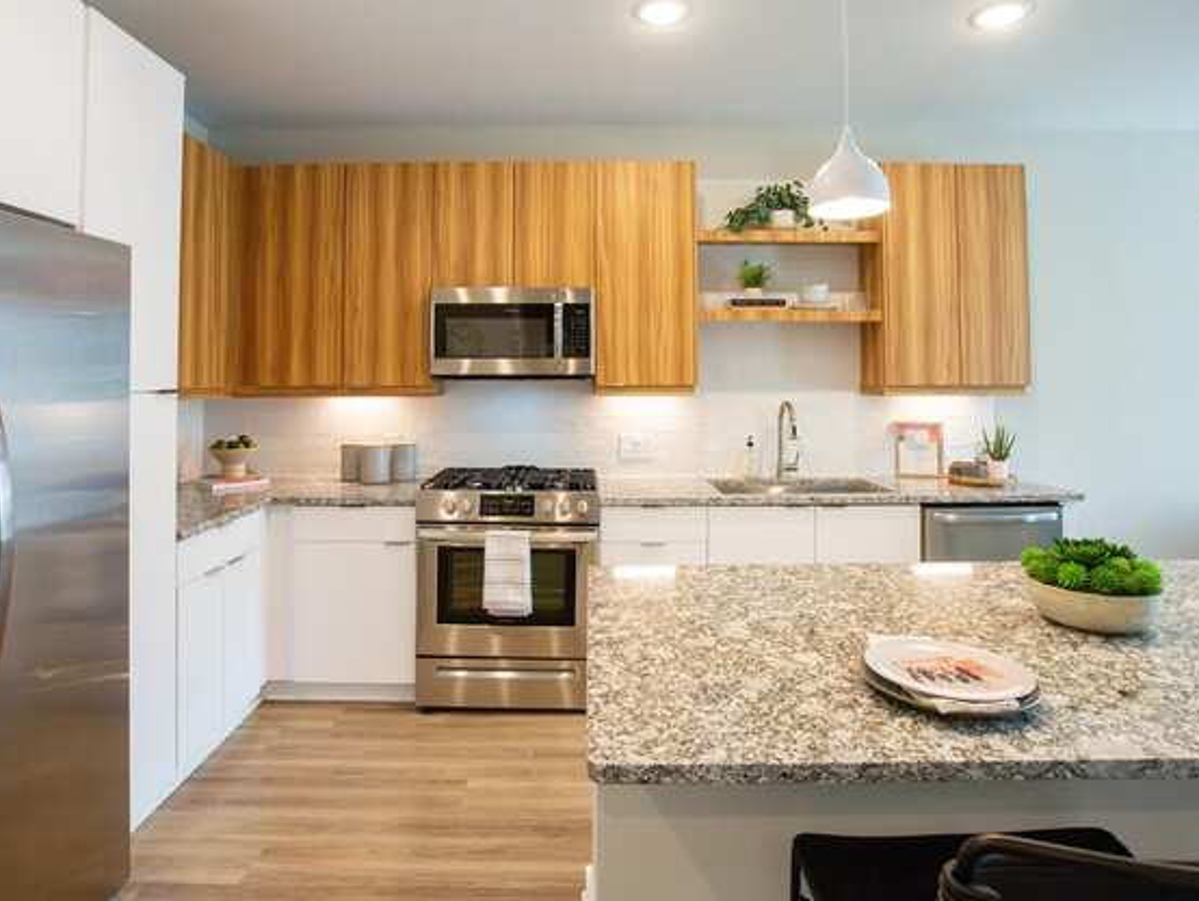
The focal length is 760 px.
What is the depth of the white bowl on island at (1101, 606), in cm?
138.2
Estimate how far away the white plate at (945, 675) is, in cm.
113.3
